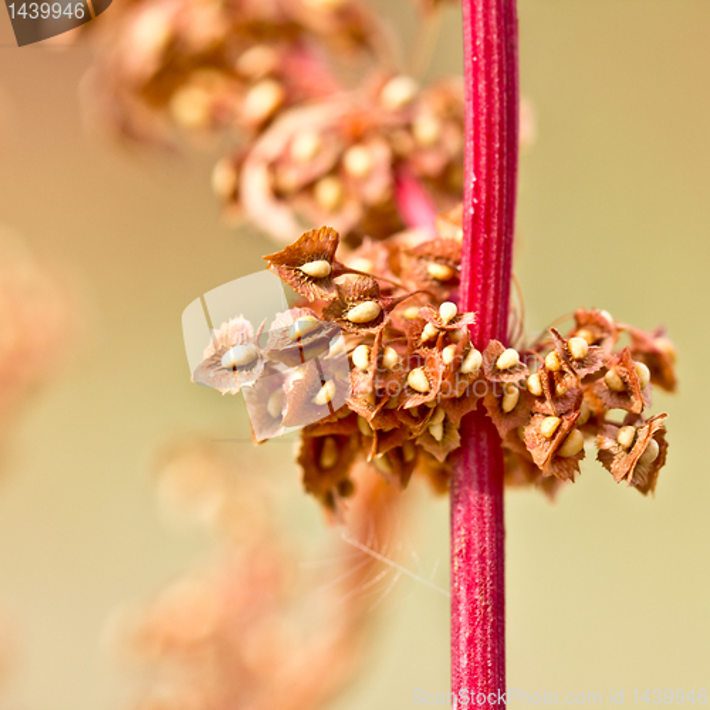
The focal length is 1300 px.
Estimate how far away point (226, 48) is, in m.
0.115
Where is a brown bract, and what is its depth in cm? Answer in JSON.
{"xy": [361, 306], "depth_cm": 8.1}
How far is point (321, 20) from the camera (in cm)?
11.6
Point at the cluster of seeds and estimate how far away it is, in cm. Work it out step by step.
Location: (435, 372)
Edges: (222, 334), (665, 415)
Size in pixels = √((665 − 222)² + (415 − 334)²) = 450 px
Physical size ≈ 2.8 cm
Depth = focal length × physical size ÷ size in pixels = 1300 × 2.8 ÷ 450 = 8.1 cm
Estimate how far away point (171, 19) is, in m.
0.110
